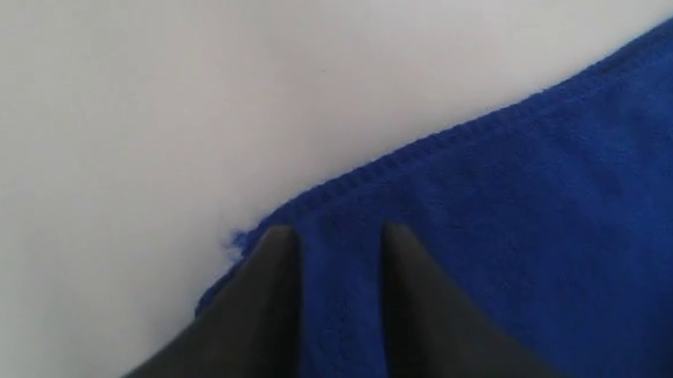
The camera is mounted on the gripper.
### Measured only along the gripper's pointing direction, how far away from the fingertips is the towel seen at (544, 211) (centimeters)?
about 5.4cm

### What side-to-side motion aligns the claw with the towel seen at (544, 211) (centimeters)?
6.3cm right

